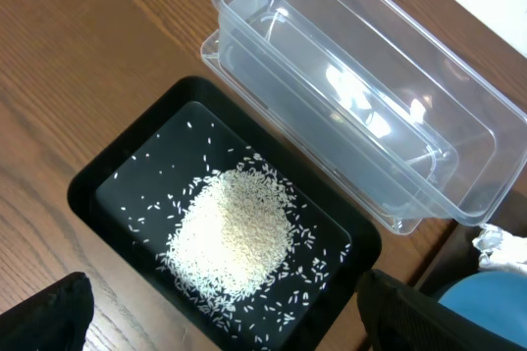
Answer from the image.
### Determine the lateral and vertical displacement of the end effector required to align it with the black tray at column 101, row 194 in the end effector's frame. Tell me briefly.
It's 128 mm to the left and 93 mm down.

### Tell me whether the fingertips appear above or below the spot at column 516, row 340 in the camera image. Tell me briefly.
The fingertips appear above the spot at column 516, row 340 in the camera image.

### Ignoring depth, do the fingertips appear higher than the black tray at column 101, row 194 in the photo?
No.

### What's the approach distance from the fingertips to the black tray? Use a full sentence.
The approach-axis offset between the TCP and the black tray is 219 mm.

